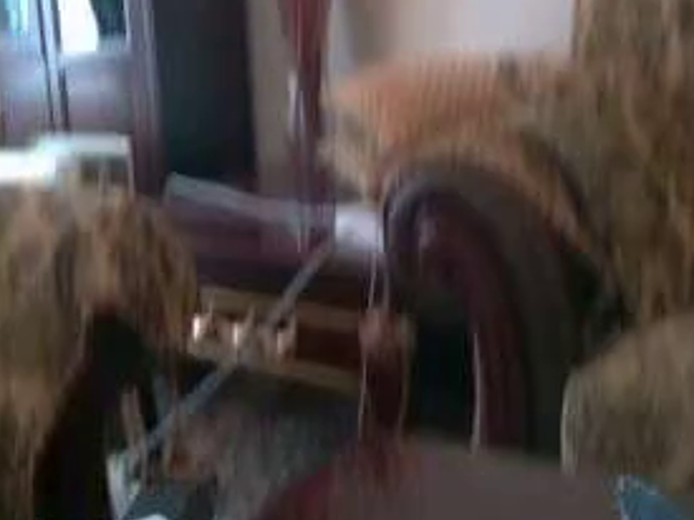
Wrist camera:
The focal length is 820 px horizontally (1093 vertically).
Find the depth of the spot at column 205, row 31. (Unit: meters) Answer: I'd say 2.469m.
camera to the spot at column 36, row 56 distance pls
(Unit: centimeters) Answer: Roughly 257.6cm.
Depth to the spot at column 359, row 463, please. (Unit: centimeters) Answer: About 83.9cm.
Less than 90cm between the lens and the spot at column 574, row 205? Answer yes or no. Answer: No
